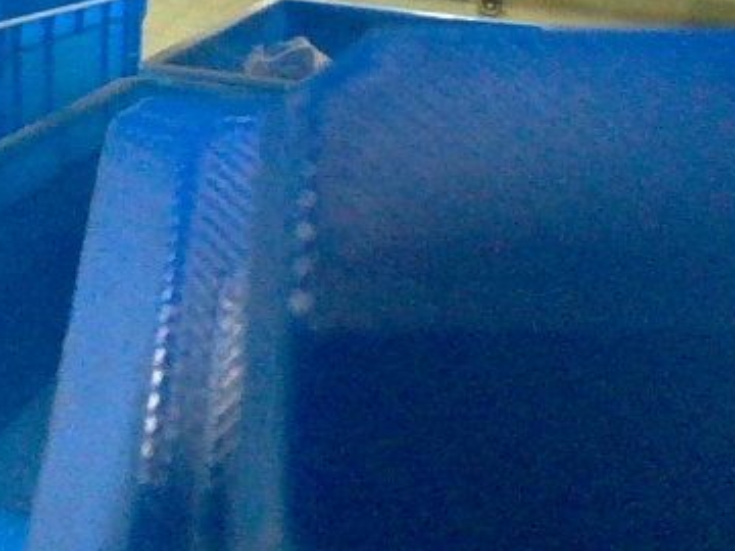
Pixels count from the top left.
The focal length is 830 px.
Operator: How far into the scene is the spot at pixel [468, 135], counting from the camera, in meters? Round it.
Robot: 0.07 meters
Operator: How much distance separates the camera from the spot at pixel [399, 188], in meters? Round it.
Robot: 0.06 meters
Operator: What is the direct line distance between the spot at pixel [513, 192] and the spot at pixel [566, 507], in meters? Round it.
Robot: 0.02 meters
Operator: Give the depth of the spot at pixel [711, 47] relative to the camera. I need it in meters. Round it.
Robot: 0.07 meters
